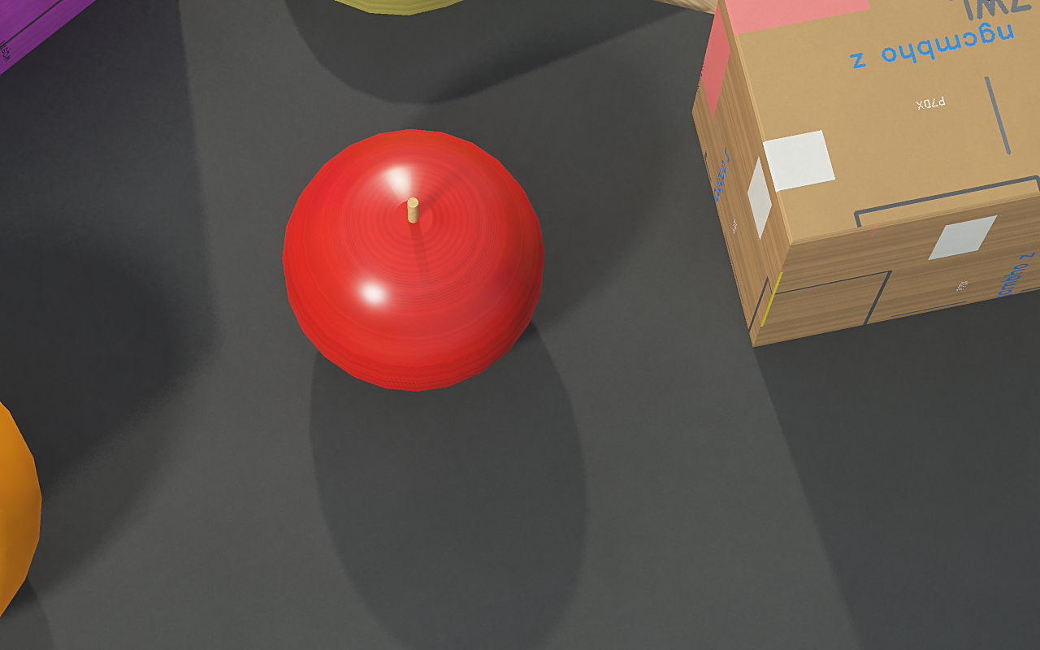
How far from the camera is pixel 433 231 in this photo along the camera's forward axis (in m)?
0.639

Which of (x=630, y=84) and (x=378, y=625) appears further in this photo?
(x=630, y=84)

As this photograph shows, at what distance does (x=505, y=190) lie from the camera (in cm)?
65.3

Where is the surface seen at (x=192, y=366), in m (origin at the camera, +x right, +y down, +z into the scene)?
(-0.083, 0.011, 0.688)

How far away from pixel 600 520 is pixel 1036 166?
14.1cm

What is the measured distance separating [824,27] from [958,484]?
0.414 ft

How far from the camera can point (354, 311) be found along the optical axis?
25.26 inches

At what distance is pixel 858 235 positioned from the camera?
0.626 meters

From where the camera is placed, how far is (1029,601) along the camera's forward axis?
0.676m

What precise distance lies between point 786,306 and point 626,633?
90 millimetres

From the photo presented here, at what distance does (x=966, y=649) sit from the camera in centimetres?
67.1

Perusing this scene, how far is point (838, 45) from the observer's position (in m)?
0.637

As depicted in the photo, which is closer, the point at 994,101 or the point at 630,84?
the point at 994,101

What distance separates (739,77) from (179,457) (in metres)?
0.170

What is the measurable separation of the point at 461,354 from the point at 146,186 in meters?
0.108

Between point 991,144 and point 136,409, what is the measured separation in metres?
0.223

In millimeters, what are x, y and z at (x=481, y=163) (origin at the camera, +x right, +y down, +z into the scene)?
(-9, -39, 654)

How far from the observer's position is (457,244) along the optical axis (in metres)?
0.639

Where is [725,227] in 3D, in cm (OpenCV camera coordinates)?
(5.3, -2.5, 69.8)

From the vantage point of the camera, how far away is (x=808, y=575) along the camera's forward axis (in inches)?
26.62

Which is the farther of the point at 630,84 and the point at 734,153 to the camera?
the point at 630,84
